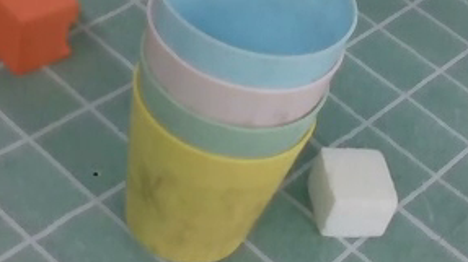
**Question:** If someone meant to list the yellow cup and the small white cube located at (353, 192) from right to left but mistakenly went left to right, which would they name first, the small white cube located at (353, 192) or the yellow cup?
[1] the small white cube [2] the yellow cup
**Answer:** 2

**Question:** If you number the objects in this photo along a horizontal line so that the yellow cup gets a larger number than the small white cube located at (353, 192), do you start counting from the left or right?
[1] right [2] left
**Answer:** 1

